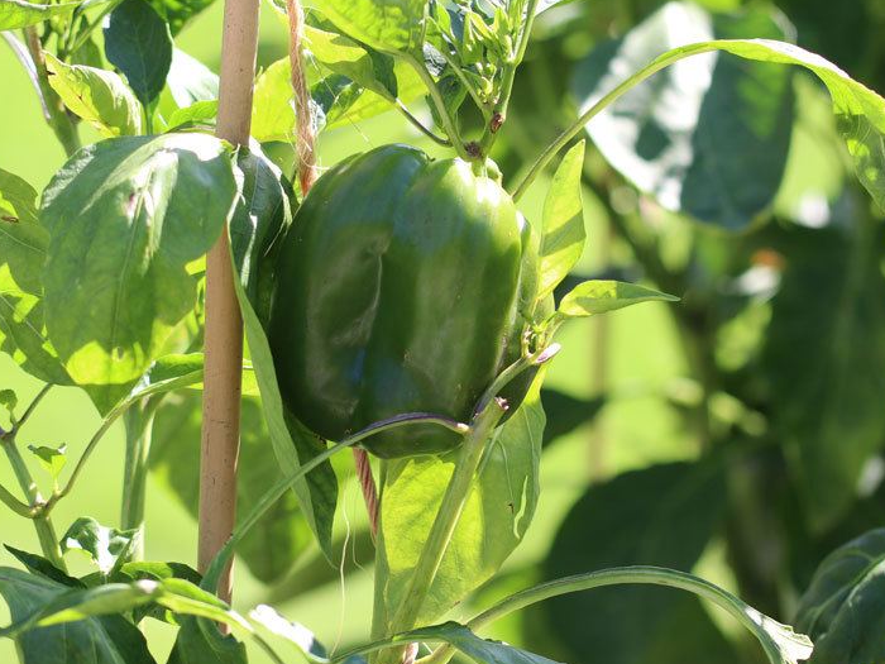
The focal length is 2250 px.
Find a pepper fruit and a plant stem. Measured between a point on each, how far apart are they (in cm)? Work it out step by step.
Pepper fruit: at (400, 297), depth ~ 65.7 cm
Plant stem: at (135, 471), depth ~ 73.1 cm
Gap in the image plane ~ 10.5 cm
Depth gap = 73.1 - 65.7 = 7.4 cm
Straight-line distance = sqrt(gap in the image plane**2 + depth gap**2) = sqrt(10.5**2 + 7.4**2) = 12.8 cm
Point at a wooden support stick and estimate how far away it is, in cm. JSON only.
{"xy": [218, 261], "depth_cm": 67.5}
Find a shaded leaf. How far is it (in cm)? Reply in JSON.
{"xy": [477, 520], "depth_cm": 69.0}
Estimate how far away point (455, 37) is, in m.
0.678
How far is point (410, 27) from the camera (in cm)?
63.7
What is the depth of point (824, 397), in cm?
108.2
